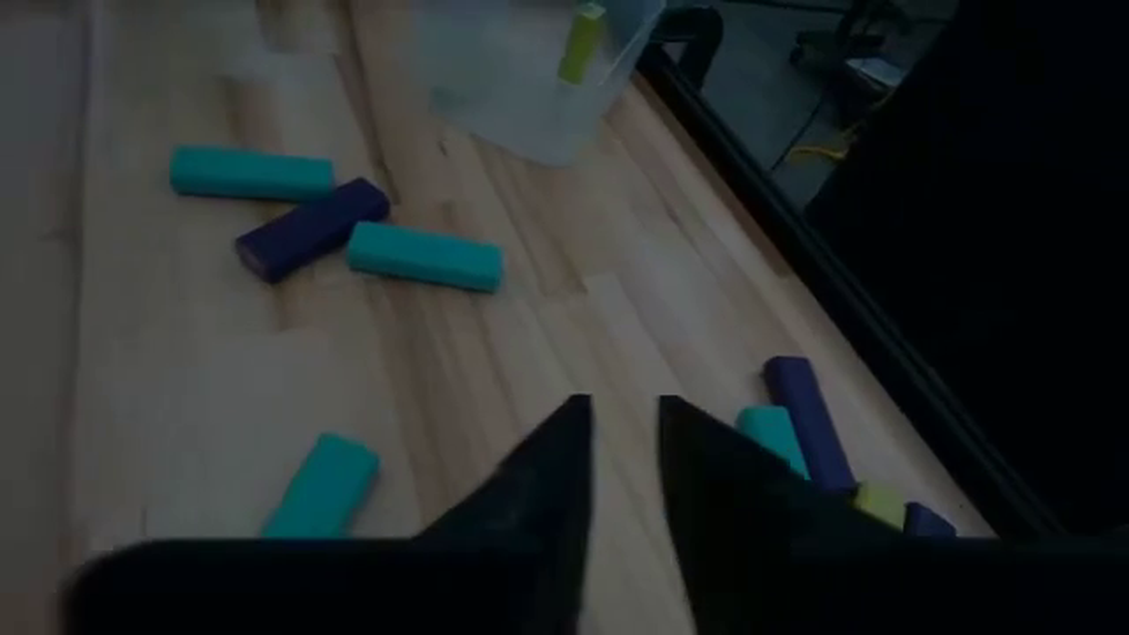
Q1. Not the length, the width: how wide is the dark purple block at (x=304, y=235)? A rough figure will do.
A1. Around 1 in

